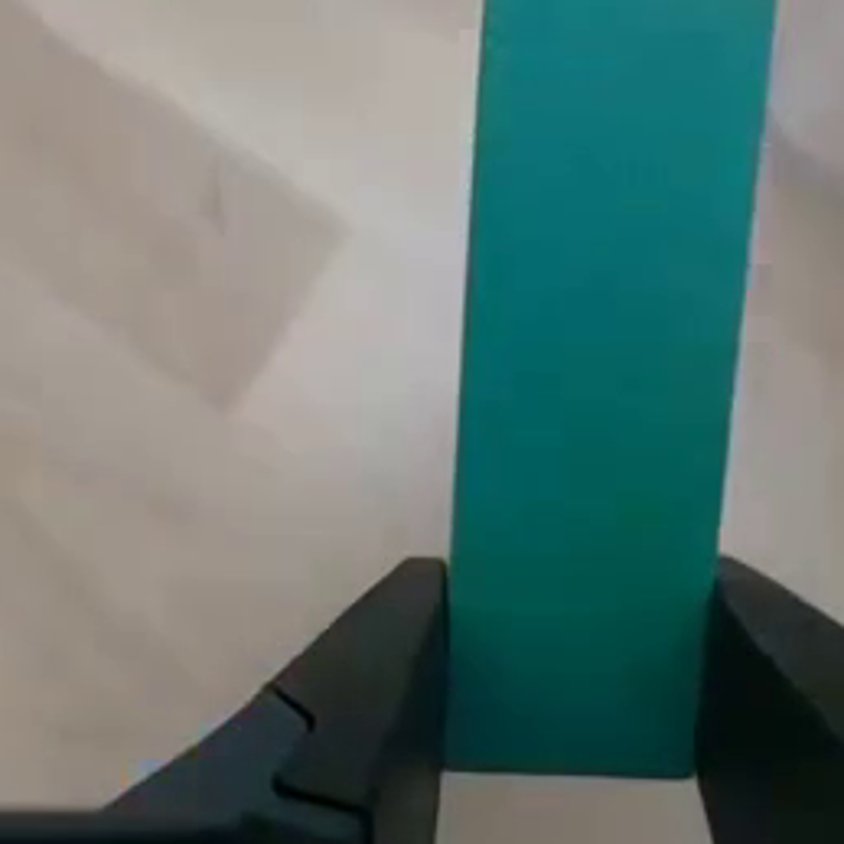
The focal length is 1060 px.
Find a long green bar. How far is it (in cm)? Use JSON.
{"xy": [624, 47], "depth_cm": 9.1}
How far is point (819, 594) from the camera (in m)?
0.219
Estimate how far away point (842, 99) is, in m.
0.232
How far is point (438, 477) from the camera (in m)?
0.223
